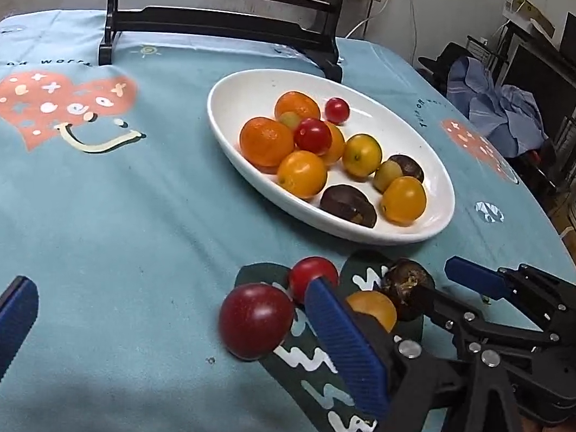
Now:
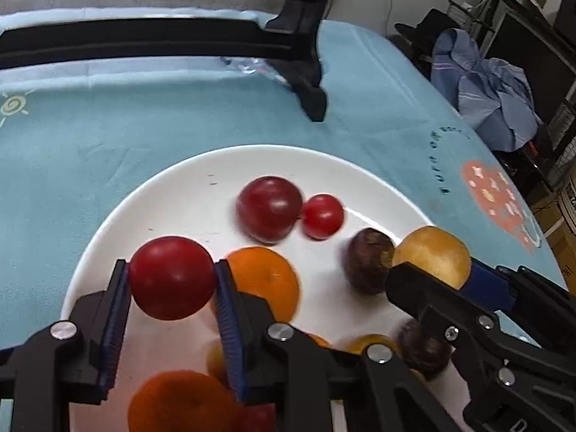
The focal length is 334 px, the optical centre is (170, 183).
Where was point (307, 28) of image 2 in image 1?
[329, 30]
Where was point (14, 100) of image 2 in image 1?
[149, 48]
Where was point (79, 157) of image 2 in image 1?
[197, 73]
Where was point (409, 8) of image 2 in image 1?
[432, 44]
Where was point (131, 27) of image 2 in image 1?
[223, 18]
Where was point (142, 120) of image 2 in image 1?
[230, 65]
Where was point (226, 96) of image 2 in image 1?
[279, 64]
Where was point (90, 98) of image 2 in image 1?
[198, 53]
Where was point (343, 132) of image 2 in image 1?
hidden
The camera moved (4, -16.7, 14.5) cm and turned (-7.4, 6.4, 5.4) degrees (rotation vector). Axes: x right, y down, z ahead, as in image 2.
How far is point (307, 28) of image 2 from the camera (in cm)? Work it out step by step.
In image 1: (329, 30)
Lens distortion: too large to triangulate
Estimated depth ≈ 28.8 cm
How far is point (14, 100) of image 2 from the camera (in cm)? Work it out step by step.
In image 1: (149, 48)
Lens distortion: too large to triangulate
Estimated depth ≈ 26.8 cm
